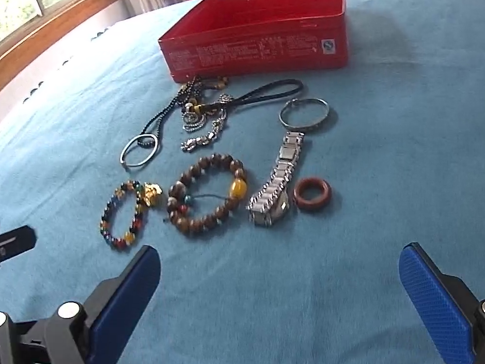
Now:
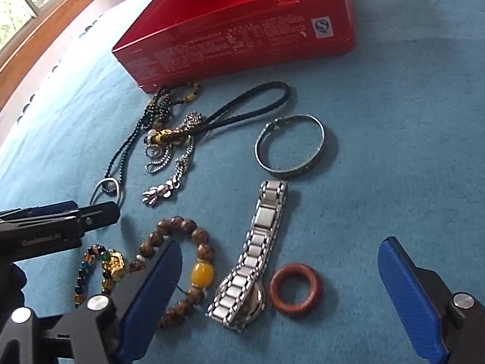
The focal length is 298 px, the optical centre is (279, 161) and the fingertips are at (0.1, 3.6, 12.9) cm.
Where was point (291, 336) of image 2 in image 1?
[310, 225]
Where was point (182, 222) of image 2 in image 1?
[221, 157]
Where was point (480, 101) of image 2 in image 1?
[434, 98]
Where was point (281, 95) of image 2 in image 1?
[296, 87]
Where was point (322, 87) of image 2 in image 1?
[324, 85]
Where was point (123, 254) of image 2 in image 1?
[161, 184]
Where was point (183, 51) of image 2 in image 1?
[221, 50]
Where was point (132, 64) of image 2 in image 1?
[173, 55]
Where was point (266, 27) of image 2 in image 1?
[288, 41]
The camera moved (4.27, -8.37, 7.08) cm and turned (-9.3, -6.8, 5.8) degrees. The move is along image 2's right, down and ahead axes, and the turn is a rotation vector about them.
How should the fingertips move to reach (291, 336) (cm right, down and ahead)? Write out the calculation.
In image 1: (310, 225)
Lens distortion: too large to triangulate
Depth ≈ 13.6 cm
Right of the camera ≈ 0.7 cm
Down from the camera ≈ 9.1 cm
From the fingertips = (right, down, depth) - fingertips = (0.7, 9.1, 13.6) - (0.1, 3.6, 12.9) = (0.6, 5.5, 0.7) cm
If I closed now, would that point be between the fingertips? no
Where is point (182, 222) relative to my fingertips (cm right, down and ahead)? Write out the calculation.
In image 1: (221, 157)
Lens distortion: small
With the camera's turn undone = (221, 157) rotated by (9.3, 6.8, -5.8) degrees = (254, 113)
Disparity in y = 113 - 222 = -109 px
Pixels from centre = 113 - 161 = -48 px
Depth = (focal length * move down - pixels from centre * move ahead) / disparity = (298 * (-8.37) - (-48) * 7.08) / (-109) = (-2494.26 - (-339.84)) / (-109) = -2154.42 / (-109) = 19.8 cm
Right of the camera ≈ -6.8 cm
Down from the camera ≈ 4.2 cm
From the fingertips = (right, down, depth) - fingertips = (-6.8, 4.2, 19.8) - (0.1, 3.6, 12.9) = (-6.9, 0.6, 6.9) cm
If I closed now, would that point be between the fingertips? no
